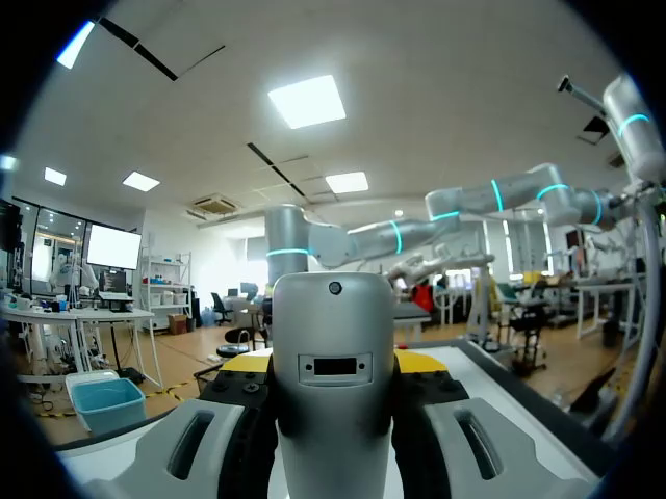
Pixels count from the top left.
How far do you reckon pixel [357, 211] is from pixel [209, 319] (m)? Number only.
4.29
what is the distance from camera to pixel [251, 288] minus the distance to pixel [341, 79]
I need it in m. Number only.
3.71
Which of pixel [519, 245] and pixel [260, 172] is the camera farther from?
pixel [519, 245]
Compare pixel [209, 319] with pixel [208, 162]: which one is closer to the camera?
pixel [208, 162]
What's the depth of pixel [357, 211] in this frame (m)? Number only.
4.52
